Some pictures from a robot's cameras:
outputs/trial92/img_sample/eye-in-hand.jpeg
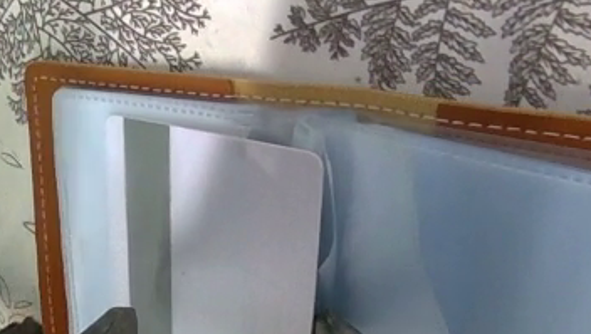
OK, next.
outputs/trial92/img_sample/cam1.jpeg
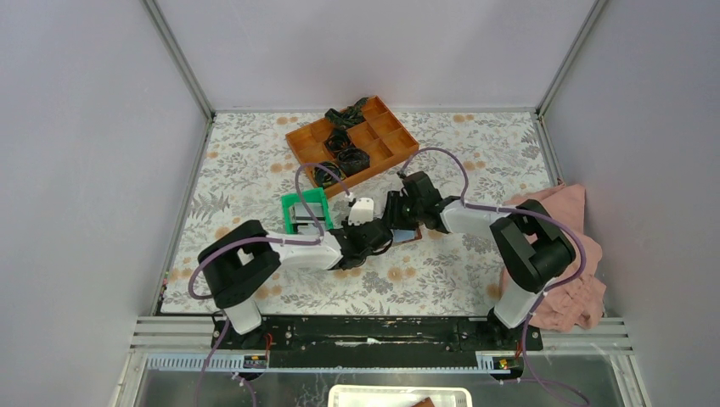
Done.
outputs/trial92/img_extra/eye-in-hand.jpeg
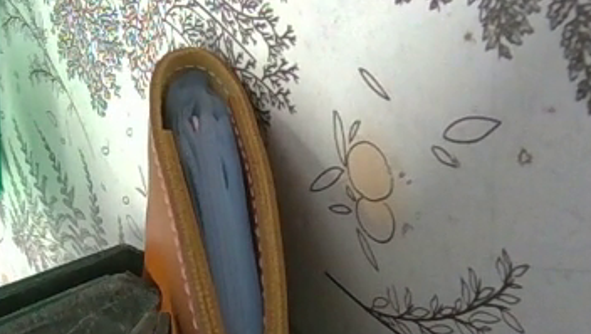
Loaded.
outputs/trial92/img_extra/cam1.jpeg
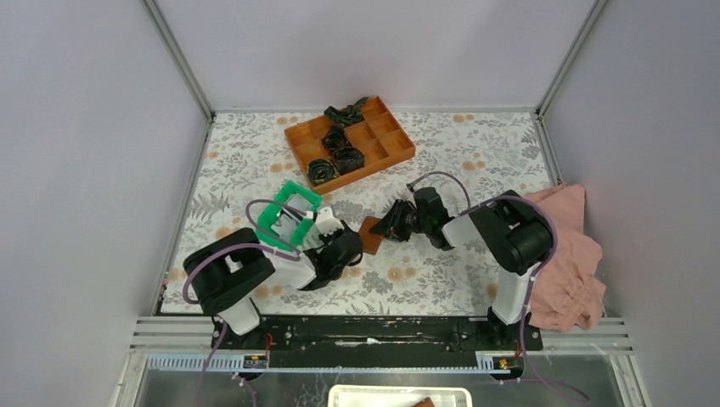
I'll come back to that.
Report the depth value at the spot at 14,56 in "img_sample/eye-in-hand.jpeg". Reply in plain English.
Maybe 17.9 cm.
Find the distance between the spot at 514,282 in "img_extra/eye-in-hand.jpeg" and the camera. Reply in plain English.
Roughly 9.6 cm from the viewpoint.
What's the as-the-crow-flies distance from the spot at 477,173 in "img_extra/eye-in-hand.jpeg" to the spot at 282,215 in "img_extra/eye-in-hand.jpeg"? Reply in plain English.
My estimate is 4.9 cm.
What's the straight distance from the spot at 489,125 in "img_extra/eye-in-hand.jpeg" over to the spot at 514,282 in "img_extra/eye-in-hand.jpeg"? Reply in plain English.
Estimated: 2.1 cm.
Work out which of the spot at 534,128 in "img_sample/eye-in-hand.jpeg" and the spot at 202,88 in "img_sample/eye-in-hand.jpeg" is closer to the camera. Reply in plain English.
The spot at 534,128 in "img_sample/eye-in-hand.jpeg", it seems.
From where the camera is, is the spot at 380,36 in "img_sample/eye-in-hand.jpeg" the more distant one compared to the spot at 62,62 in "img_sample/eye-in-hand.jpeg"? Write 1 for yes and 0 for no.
0
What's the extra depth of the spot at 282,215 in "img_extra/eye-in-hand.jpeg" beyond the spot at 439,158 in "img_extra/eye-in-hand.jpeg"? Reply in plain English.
That's about 3.6 cm.
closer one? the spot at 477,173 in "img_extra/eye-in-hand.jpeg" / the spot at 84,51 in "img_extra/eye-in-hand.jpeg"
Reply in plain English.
The closer one is the spot at 477,173 in "img_extra/eye-in-hand.jpeg".
